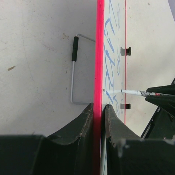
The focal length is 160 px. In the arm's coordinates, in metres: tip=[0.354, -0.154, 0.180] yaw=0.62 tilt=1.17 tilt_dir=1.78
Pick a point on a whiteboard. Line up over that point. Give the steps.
Whiteboard: pixel (99, 54)
Going straight down, the gripper lands at: (34, 106)
Offset right in the image ~ -0.024 m, after correcting for the viewing angle (in raw pixels, the point is right of the landing spot)
Offset up in the image ~ 0.038 m
Image right, in the arm's axes = (cos(yaw), sin(yaw)) = (cos(0.62), sin(0.62)) = (0.814, 0.581)
Image up, in the arm's axes = (-sin(yaw), cos(yaw)) = (-0.581, 0.814)
Move = offset right * image right + offset up * image up = -0.024 * (0.814, 0.581) + 0.038 * (-0.581, 0.814) = (-0.042, 0.017) m
New position = tip + move = (0.354, -0.154) + (-0.042, 0.017) = (0.312, -0.137) m
Length of the move = sqrt((-0.042)**2 + 0.017**2) = 0.045 m
Lined up before the move (within 0.02 m)? 0.045 >= 0.02, so no
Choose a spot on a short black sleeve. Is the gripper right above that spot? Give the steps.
Short black sleeve: pixel (75, 45)
Going straight down, the gripper lands at: (34, 106)
Offset right in the image ~ 0.076 m
Offset up in the image ~ 0.132 m
Image right, in the arm's axes = (cos(yaw), sin(yaw)) = (cos(0.62), sin(0.62)) = (0.814, 0.581)
Image up, in the arm's axes = (-sin(yaw), cos(yaw)) = (-0.581, 0.814)
Move = offset right * image right + offset up * image up = 0.076 * (0.814, 0.581) + 0.132 * (-0.581, 0.814) = (-0.015, 0.152) m
New position = tip + move = (0.354, -0.154) + (-0.015, 0.152) = (0.339, -0.002) m
Length of the move = sqrt((-0.015)**2 + 0.152**2) = 0.153 m
Lined up (within 0.02 m)? 0.153 >= 0.02, so no
